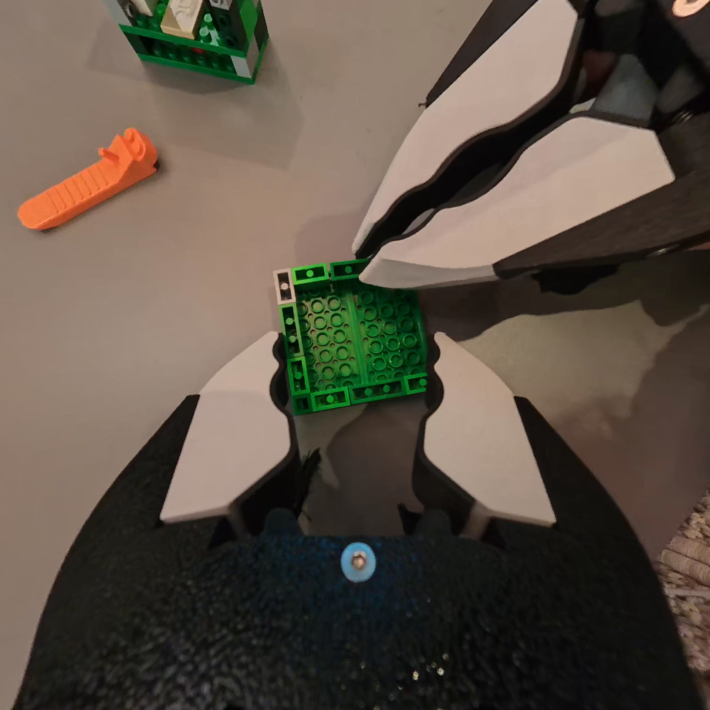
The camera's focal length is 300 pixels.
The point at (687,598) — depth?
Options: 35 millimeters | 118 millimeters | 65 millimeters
118 millimeters

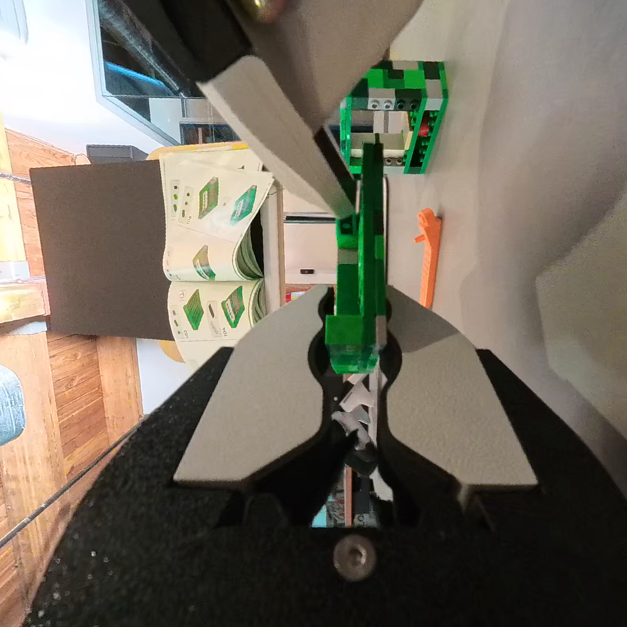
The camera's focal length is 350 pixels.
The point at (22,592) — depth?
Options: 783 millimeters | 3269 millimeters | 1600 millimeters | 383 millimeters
3269 millimeters

